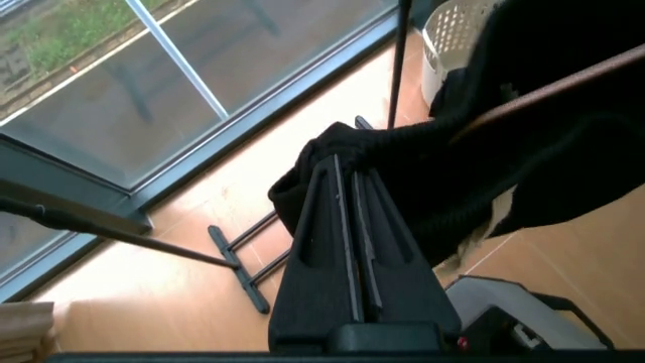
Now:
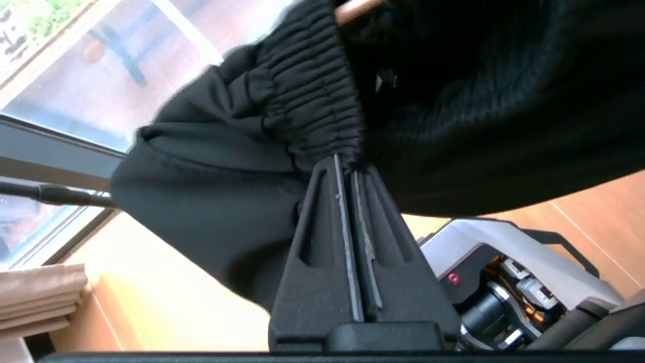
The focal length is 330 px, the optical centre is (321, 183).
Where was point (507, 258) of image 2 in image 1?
[517, 323]
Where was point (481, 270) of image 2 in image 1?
[490, 337]
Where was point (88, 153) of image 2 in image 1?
[84, 182]
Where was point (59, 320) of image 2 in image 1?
out of view
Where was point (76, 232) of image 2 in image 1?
[51, 267]
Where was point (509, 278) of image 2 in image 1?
[519, 348]
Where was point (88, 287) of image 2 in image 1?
[52, 332]
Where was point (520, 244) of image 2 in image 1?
[530, 308]
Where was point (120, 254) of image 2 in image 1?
[97, 295]
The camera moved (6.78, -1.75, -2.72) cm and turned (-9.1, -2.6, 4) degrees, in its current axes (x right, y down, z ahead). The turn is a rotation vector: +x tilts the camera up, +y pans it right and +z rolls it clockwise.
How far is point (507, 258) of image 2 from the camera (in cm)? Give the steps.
Match in image 1: (517, 323)
Lens distortion: small
With the camera's turn undone = (517, 323) rotated by (9.1, 2.6, -4) degrees = (535, 254)
Shift in x = 535 - 507 = 28 px
Pixels from centre = 535 - 321 = 214 px
Depth = (focal length × move right - pixels from centre × move ahead) / shift = (330 × 6.78 - 214 × (-2.72)) / 28 = (2237.4 - (-582.08)) / 28 = 2819.48 / 28 = 100.7 cm
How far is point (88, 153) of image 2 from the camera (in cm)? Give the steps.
Match in image 1: (84, 182)
Lens distortion: small
With the camera's turn undone = (84, 182) rotated by (9.1, 2.6, -4) degrees = (103, 146)
Shift in x = 103 - 88 = 15 px
Pixels from centre = 103 - 321 = -218 px
Depth = (focal length × move right - pixels from centre × move ahead) / shift = (330 × 6.78 - (-218) × (-2.72)) / 15 = (2237.4 - 592.96) / 15 = 1644.44 / 15 = 109.6 cm
